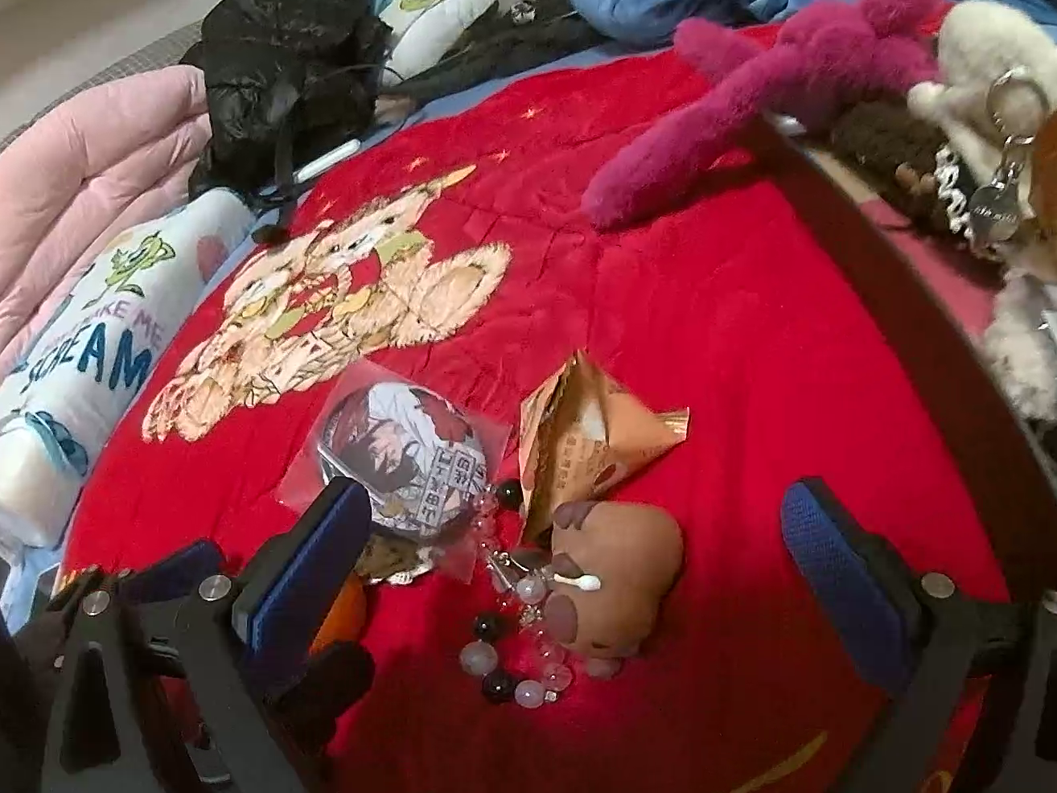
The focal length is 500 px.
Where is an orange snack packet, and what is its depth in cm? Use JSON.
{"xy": [586, 443], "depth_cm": 13.0}
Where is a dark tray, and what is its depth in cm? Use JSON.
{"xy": [900, 273], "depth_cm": 12.4}
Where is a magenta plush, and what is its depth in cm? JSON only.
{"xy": [792, 76], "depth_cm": 19.6}
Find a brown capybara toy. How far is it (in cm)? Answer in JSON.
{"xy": [618, 564], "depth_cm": 10.7}
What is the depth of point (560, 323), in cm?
21.7
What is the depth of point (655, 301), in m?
0.206
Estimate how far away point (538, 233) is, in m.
0.286
